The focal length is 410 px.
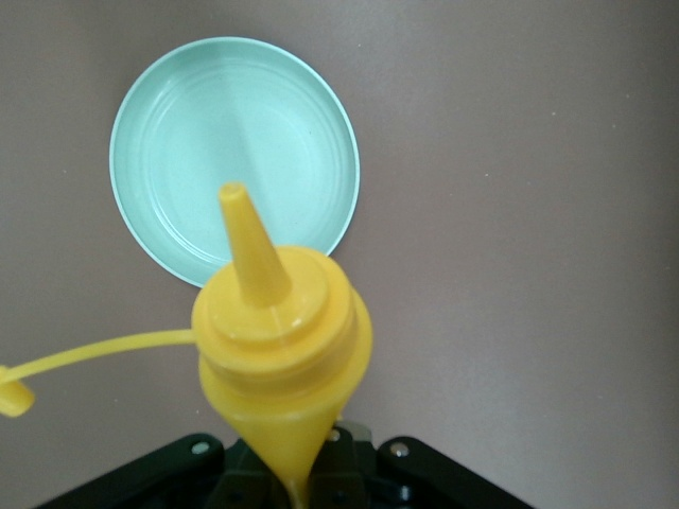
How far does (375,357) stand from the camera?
37.9 centimetres

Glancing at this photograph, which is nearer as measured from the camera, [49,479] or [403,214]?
[403,214]

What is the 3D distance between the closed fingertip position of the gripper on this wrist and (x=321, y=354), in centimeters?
8.1

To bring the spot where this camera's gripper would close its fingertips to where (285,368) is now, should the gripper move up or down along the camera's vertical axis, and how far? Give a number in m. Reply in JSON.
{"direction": "up", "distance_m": 0.035}

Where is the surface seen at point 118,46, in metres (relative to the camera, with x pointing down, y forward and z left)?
(-0.171, 0.330, 0.181)

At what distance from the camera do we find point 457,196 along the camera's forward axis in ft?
1.145

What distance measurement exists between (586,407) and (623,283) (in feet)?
0.404

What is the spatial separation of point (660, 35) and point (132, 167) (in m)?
0.434

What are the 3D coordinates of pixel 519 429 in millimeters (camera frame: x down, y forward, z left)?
(167, 391, -170)

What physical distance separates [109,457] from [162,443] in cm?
5.8

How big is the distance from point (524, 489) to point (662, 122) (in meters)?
0.359

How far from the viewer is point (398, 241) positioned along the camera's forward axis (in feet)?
1.173

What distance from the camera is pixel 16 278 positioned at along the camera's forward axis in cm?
37.1

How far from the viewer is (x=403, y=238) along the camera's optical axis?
0.357 meters

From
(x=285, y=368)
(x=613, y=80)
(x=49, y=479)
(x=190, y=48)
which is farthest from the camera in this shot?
(x=49, y=479)

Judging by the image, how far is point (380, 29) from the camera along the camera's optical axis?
1.064 ft

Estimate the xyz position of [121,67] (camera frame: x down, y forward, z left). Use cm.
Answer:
(-15.5, 33.3, 18.1)

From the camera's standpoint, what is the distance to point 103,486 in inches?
3.78

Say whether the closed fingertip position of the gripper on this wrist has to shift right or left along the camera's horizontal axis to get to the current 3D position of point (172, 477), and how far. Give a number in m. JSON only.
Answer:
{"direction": "left", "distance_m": 0.030}

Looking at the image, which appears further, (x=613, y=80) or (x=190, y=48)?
(x=613, y=80)

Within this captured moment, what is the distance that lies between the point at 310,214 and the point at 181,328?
0.527ft

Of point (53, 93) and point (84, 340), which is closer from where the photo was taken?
point (53, 93)

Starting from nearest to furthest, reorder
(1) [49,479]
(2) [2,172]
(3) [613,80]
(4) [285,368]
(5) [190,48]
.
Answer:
(4) [285,368]
(5) [190,48]
(3) [613,80]
(2) [2,172]
(1) [49,479]

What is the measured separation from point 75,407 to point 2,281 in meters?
0.137

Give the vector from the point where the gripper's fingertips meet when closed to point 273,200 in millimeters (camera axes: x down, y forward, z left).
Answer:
(-106, 182, 47)

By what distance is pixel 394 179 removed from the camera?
0.347 metres

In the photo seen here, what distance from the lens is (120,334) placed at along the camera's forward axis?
0.380 metres
